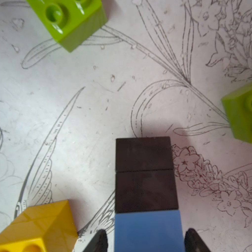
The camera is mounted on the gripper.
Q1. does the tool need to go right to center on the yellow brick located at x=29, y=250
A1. No

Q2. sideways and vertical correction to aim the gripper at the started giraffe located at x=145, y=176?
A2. 0.1 centimetres to the left, then 3.4 centimetres up

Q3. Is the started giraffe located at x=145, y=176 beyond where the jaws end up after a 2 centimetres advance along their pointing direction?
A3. No

